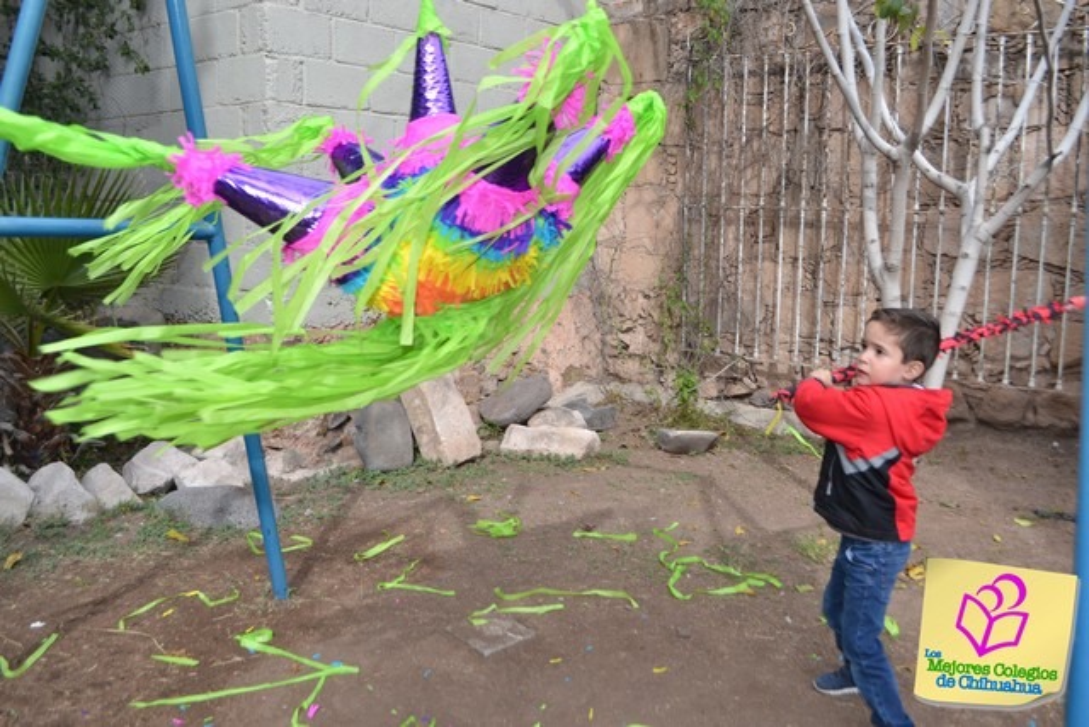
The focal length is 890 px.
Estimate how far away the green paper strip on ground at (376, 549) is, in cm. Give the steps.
Edges: (355, 560), (405, 537)
Physical size ≈ 19.8 cm
Size in pixels = √((405 - 355)² + (560 - 537)²) = 55 px
Depth = focal length · physical size / size in pixels = 890 · 19.8 / 55 = 320.4 cm
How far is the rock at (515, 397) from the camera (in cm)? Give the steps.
Edges: (480, 417), (551, 384)
Physical size ≈ 43.6 cm
Size in pixels = √((551 - 480)² + (417 - 384)²) = 78 px
Depth = focal length · physical size / size in pixels = 890 · 43.6 / 78 = 497.5 cm
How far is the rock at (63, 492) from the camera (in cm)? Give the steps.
Edges: (30, 507), (98, 507)
Physical size ≈ 27.2 cm
Size in pixels = 98 - 30 = 68 px
Depth = focal length · physical size / size in pixels = 890 · 27.2 / 68 = 356.0 cm
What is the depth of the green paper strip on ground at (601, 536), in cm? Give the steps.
Edges: (572, 535), (637, 538)
Physical size ≈ 25.1 cm
Size in pixels = √((637 - 572)² + (538 - 535)²) = 65 px
Depth = focal length · physical size / size in pixels = 890 · 25.1 / 65 = 343.7 cm
